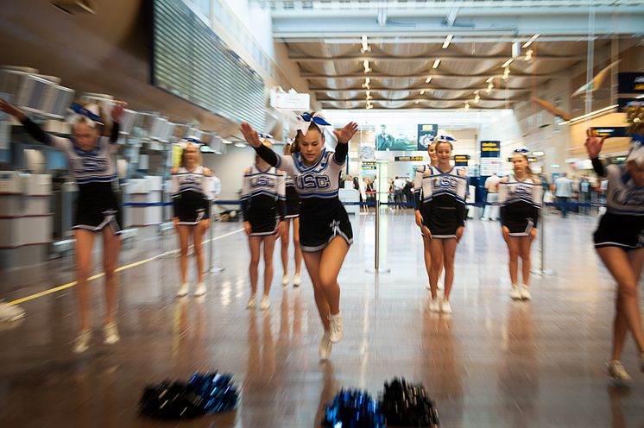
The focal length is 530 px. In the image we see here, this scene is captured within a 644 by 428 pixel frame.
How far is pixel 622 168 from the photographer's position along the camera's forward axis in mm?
3834

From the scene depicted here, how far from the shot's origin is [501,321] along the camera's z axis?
18.1ft

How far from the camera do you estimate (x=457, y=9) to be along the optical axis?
17375 millimetres

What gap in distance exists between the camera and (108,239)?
468cm

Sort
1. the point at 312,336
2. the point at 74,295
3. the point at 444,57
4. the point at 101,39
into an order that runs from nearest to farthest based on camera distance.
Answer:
the point at 312,336, the point at 74,295, the point at 101,39, the point at 444,57

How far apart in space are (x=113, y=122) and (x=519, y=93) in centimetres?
2884

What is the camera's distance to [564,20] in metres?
18.3

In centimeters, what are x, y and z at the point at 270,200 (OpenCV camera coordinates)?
(-59, -15, 615)

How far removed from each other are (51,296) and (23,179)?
116 inches

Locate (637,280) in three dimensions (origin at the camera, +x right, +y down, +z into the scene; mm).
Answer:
(2321, 486, 3918)

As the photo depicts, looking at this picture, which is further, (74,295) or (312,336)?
(74,295)

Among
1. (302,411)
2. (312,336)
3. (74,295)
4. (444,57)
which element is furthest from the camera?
(444,57)

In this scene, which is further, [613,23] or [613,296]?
[613,23]

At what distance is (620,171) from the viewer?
385 centimetres

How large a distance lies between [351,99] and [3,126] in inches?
1206

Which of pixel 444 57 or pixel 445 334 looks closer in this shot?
pixel 445 334

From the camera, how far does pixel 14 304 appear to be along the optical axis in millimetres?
6258

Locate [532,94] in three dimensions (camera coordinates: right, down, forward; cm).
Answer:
(1103, -628, 2795)

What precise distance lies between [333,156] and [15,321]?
383cm

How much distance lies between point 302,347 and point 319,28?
16543mm

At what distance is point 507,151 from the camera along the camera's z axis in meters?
30.5

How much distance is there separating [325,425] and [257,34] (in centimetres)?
1760

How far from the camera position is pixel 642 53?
13.2 metres
